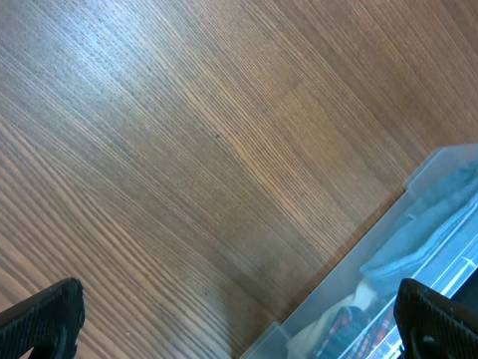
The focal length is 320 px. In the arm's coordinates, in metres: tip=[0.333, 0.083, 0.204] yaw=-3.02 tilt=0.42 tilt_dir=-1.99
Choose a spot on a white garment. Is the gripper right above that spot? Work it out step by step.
White garment: pixel (304, 340)
Spot straight below the gripper: (189, 193)
Offset right in the picture: about 0.103 m
Offset up in the picture: about -0.137 m
Picture right, in the arm's axes = (cos(yaw), sin(yaw)) = (cos(-3.02), sin(-3.02)) = (-0.993, -0.121)
Picture up, in the arm's axes = (-sin(yaw), cos(yaw)) = (0.121, -0.993)
Move = offset right * picture right + offset up * picture up = 0.103 * (-0.993, -0.121) + (-0.137) * (0.121, -0.993) = (-0.119, 0.124) m
New position = tip + move = (0.333, 0.083) + (-0.119, 0.124) = (0.214, 0.207) m
Length of the move = sqrt((-0.119)^2 + 0.124^2) = 0.172 m
Lined up (within 0.02 m)? 0.172 >= 0.02, so no
